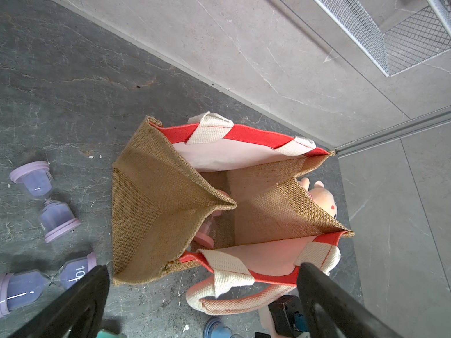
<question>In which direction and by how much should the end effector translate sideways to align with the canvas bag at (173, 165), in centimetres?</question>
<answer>Left by 2.8 cm</answer>
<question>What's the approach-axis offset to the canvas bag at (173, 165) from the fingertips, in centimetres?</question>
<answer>10.4 cm</answer>
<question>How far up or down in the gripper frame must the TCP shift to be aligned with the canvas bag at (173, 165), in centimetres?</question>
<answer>Up by 0.6 cm</answer>
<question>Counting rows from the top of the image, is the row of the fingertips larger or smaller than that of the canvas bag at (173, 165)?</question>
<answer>Larger</answer>
